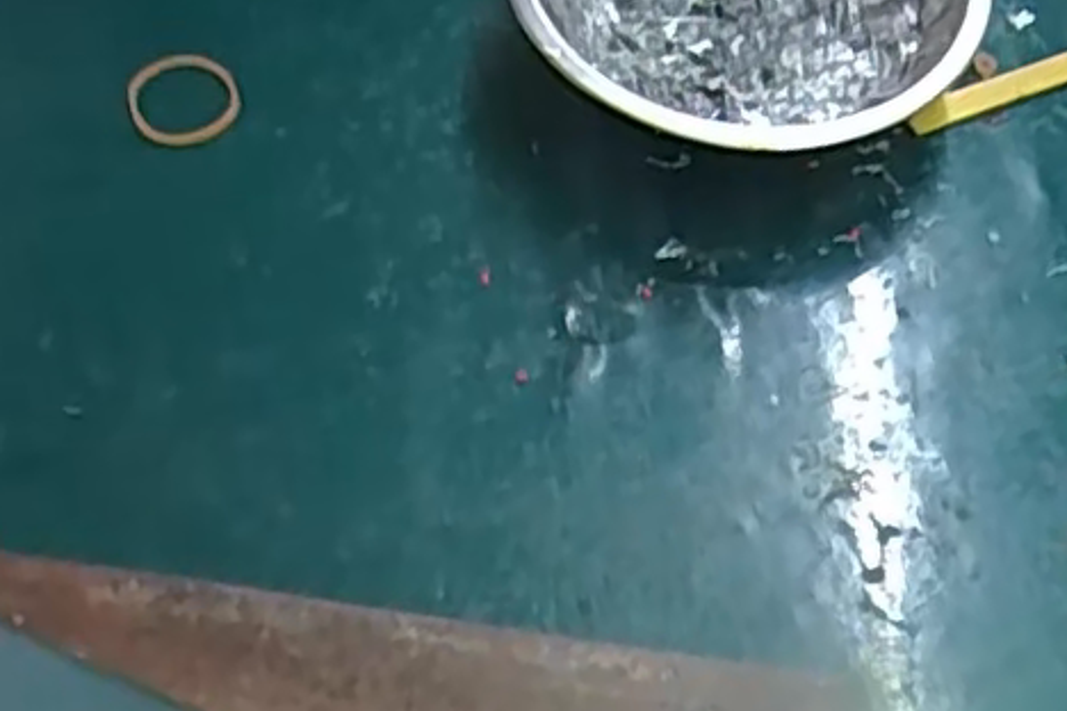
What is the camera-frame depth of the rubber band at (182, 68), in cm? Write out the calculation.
Edge pixels: (125, 101), (241, 101)
Physical span across the line of sight: about 3.2 cm
Span in pixels = 241 - 125 = 116 px
Focal length: about 1280 px
Depth = focal length * physical span / span in pixels = 1280 * 3.2 / 116 = 35.3 cm
